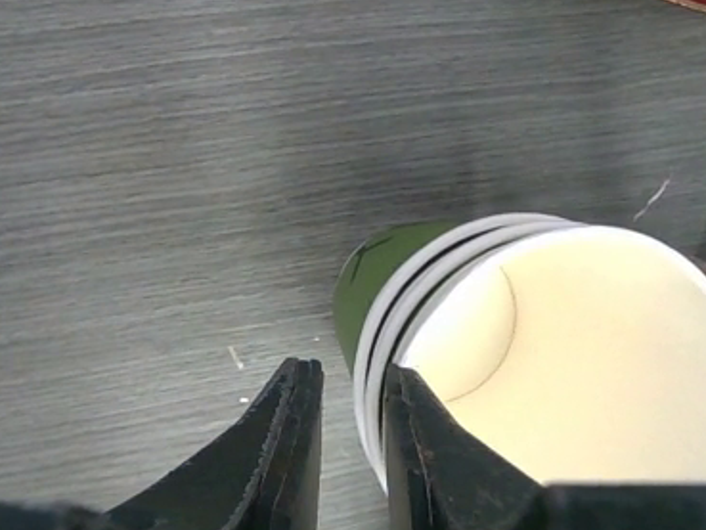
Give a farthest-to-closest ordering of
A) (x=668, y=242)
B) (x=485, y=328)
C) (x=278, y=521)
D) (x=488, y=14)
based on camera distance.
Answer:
1. (x=668, y=242)
2. (x=488, y=14)
3. (x=485, y=328)
4. (x=278, y=521)

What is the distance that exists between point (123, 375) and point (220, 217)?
71 mm

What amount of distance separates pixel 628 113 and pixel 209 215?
17.6 cm

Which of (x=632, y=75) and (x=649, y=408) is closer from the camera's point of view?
(x=649, y=408)

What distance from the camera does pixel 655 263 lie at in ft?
0.55

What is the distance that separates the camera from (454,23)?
0.29 meters

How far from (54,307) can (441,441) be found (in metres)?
0.21

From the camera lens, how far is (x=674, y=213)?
1.054 feet

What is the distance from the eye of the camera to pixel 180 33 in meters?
0.27

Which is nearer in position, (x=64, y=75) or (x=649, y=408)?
(x=649, y=408)

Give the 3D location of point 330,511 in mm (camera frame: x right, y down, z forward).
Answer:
(-10, 103, 311)

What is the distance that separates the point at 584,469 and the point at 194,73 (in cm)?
18.8

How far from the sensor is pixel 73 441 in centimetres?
28.5

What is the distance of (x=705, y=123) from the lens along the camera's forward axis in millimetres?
318

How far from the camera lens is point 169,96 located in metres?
0.27

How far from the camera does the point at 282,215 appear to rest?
0.29 m

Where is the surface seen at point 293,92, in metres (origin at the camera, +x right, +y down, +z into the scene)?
(-0.022, -0.064, 0.282)

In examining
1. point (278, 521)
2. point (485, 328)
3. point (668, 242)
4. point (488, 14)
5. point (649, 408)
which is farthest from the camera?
point (668, 242)

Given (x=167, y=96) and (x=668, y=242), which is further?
(x=668, y=242)

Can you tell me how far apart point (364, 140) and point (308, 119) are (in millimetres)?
23

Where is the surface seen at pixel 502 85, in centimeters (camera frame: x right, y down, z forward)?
(5.9, -7.1, 29.7)

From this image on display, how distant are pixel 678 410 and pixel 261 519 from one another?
145mm

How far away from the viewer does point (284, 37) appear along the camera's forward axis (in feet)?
0.91
